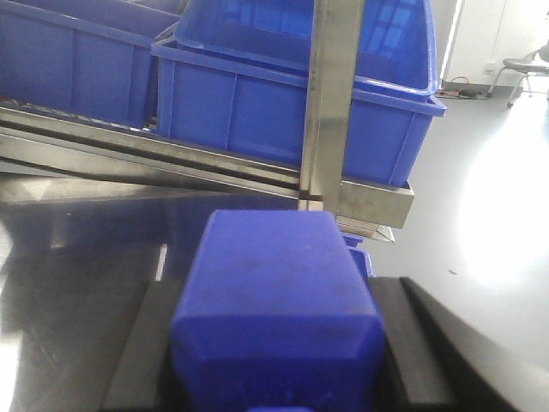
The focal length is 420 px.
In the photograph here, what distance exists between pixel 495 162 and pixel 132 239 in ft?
9.119

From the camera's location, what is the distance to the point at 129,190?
668mm

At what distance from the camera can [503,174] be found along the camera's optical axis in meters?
2.620

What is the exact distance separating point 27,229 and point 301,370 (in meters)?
0.573

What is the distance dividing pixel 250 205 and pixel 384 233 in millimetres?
270

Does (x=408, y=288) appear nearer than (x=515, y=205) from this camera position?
Yes

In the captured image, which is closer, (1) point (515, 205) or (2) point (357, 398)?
(2) point (357, 398)

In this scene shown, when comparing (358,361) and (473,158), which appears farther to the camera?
(473,158)

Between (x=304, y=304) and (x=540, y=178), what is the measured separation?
9.760ft

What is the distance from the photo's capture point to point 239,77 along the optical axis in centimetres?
68.3

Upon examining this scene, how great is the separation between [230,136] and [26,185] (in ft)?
1.078

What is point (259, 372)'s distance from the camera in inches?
3.06

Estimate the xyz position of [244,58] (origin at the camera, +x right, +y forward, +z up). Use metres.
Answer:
(-0.047, 0.674, 0.211)

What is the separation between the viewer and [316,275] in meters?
0.090

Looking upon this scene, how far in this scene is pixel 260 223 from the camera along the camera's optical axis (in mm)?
114

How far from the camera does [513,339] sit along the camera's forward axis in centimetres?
140.4

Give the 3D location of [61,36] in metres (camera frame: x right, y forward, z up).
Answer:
(-0.358, 0.722, 0.262)

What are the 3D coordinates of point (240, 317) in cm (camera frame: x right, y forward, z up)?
(-0.6, 7.7, -2.3)

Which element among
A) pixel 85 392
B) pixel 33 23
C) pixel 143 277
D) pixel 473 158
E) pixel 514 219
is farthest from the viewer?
pixel 473 158

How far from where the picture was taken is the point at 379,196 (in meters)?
0.724

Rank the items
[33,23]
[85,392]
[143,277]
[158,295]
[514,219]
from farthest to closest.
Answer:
[514,219]
[33,23]
[143,277]
[158,295]
[85,392]

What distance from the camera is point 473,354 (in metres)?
0.075

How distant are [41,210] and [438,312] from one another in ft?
2.041
